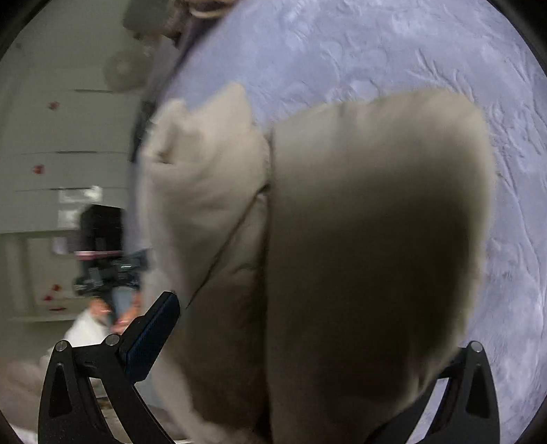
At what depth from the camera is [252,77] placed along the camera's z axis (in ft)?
0.707

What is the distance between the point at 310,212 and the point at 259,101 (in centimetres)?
15.4

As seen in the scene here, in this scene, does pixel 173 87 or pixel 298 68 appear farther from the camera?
pixel 173 87

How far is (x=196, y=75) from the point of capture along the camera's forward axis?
38.5cm

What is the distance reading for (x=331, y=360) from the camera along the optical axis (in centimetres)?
9.2

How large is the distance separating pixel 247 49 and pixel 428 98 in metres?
0.266

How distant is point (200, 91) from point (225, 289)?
1.290 ft

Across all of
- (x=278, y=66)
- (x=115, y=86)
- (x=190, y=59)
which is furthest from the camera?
(x=115, y=86)

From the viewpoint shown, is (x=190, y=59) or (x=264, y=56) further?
(x=190, y=59)

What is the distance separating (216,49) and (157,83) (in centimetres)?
60.3

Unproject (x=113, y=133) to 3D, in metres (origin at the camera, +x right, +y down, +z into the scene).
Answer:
(-1.649, -0.943, 1.611)

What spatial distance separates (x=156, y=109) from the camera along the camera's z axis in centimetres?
70.2

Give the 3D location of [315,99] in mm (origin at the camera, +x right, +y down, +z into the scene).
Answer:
(35, -99, 149)

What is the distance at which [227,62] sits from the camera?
27.5cm

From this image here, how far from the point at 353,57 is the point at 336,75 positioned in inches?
0.89

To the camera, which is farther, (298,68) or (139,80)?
(139,80)

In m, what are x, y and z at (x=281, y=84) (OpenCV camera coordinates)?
(0.008, -0.135, 0.179)

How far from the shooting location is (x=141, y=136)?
2.435 ft

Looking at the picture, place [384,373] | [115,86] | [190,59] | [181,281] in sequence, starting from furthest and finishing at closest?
[115,86], [190,59], [181,281], [384,373]

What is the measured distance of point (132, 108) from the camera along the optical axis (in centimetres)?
172.0

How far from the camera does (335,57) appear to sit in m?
0.131

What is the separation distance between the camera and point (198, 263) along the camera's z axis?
0.133m

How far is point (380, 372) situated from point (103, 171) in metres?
2.366
